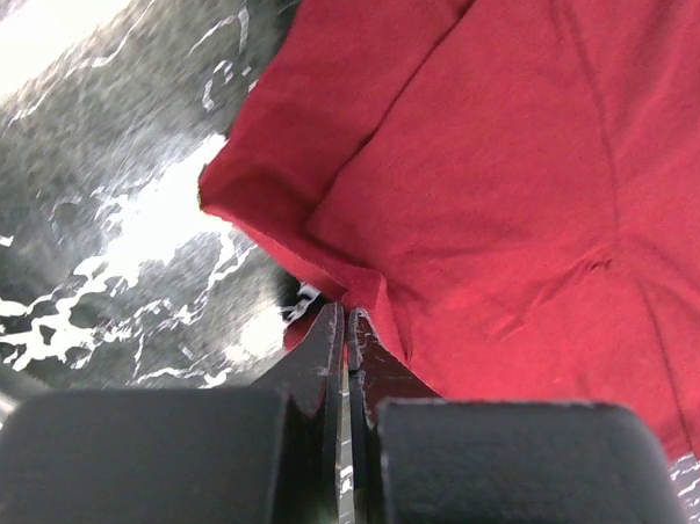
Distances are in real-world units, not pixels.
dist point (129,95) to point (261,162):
7 cm.
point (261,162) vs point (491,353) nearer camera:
Point (261,162).
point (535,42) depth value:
24 cm.
